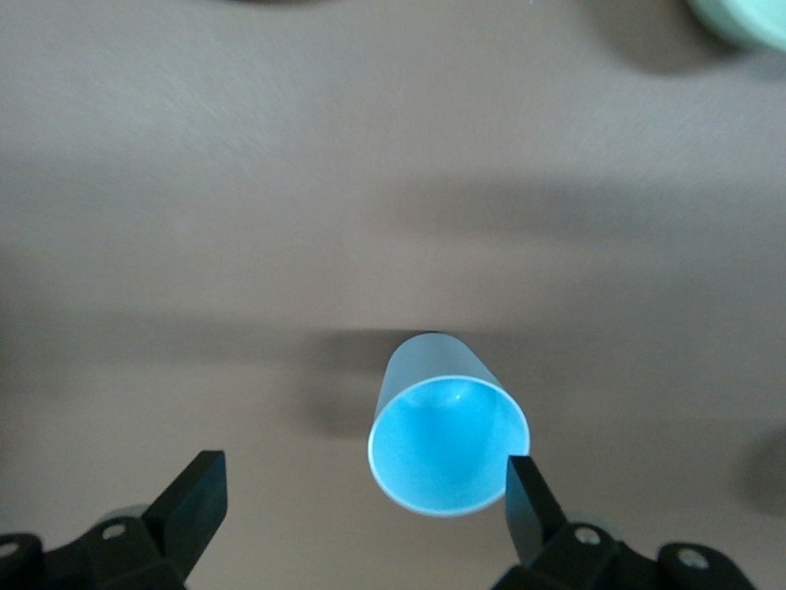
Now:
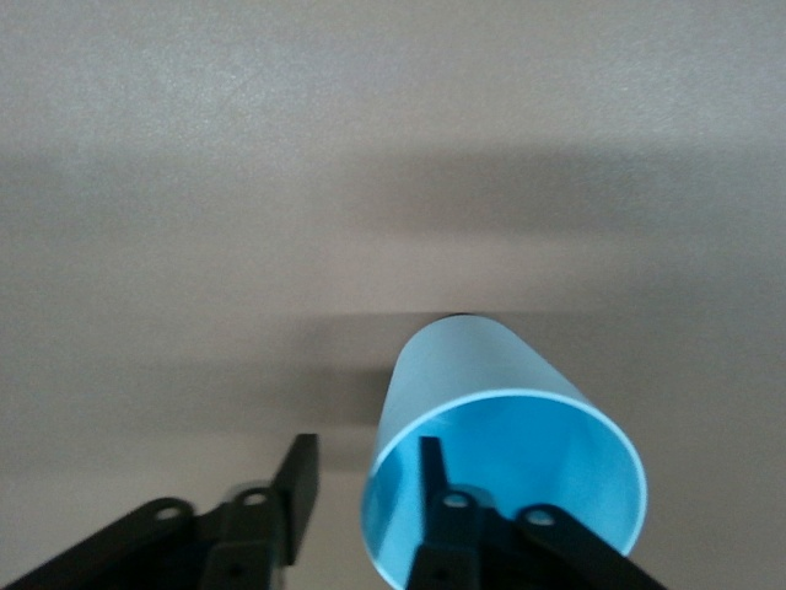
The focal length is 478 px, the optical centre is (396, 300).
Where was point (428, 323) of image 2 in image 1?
[408, 336]
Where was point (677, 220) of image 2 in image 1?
[575, 278]
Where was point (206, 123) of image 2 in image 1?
[273, 196]
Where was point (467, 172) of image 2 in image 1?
[440, 239]
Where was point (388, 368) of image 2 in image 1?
[380, 364]
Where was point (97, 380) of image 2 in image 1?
[174, 361]
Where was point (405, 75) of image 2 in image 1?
[404, 176]
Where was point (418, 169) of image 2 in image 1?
[408, 234]
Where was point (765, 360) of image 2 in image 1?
[634, 374]
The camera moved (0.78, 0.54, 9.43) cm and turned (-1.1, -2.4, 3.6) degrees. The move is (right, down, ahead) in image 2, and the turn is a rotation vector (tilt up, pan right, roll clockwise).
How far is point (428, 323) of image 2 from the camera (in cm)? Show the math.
In image 1: (408, 336)
Lens distortion: small
Without the rotation = (408, 336) rotated by (1.1, 2.4, -3.6) degrees = (430, 325)
Parallax in x = 430 - 428 = 2 px, too small to triangulate
Depth ~ 19.9 cm
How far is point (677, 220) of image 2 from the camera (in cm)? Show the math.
In image 1: (575, 278)
Lens distortion: small
Without the rotation = (575, 278) rotated by (1.1, 2.4, -3.6) degrees = (596, 256)
Parallax in x = 596 - 677 = -81 px
Pixels from centre = 596 - 396 = 200 px
Depth = (focal length * move right - pixels from centre * move ahead) / parallax = (478 * 0.78 - 200 * 9.43) / (-81) = (372.84 - 1886) / (-81) = -1513.16 / (-81) = 18.7 cm
